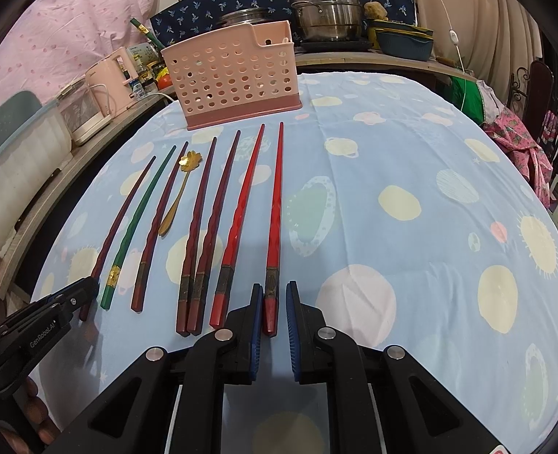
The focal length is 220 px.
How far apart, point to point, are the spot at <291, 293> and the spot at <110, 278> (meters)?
0.158 m
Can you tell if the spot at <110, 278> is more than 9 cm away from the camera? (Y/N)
Y
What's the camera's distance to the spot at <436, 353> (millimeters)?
82 mm
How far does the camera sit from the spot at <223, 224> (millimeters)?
167 mm
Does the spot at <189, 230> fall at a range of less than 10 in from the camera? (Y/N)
Y
